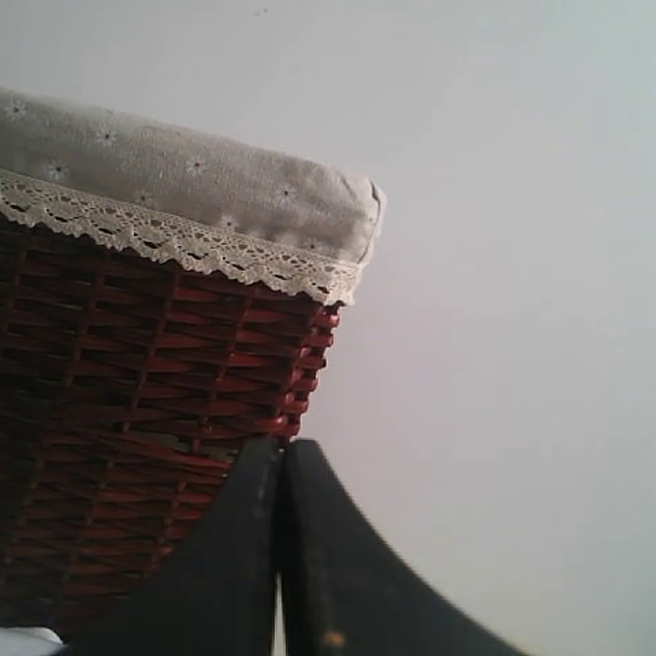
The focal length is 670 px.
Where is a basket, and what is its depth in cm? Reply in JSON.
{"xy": [48, 412], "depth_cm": 39.3}
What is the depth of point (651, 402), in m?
0.663
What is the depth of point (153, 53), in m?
0.621
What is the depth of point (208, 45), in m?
0.620
